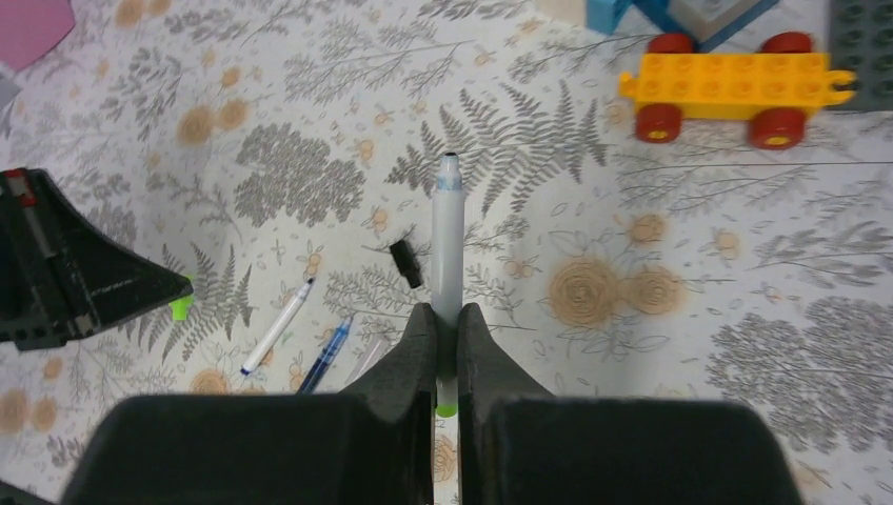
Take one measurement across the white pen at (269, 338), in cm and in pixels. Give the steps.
True size ≈ 8.7 cm
Endpoints: (243, 374), (313, 279)
Apparent size = sqrt((313 - 243)^2 + (374 - 279)^2) = 118 px
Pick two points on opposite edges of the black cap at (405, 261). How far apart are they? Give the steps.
True size ≈ 3.5 cm
Endpoints: (396, 242), (418, 286)
Apparent size = sqrt((418 - 396)^2 + (286 - 242)^2) = 49 px
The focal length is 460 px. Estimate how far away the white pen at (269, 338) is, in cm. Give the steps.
Depth = focal length * true size / apparent size = 460 * 8.7 / 118 = 33.9 cm
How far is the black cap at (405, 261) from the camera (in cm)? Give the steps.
Depth = focal length * true size / apparent size = 460 * 3.5 / 49 = 32.9 cm
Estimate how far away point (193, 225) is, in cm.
38.8
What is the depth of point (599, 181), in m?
0.297
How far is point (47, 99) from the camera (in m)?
0.479
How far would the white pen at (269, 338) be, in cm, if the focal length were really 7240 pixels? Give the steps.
Depth = focal length * true size / apparent size = 7240 * 8.7 / 118 = 533.8 cm
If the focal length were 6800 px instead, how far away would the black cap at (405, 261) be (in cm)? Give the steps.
Depth = focal length * true size / apparent size = 6800 * 3.5 / 49 = 485.7 cm
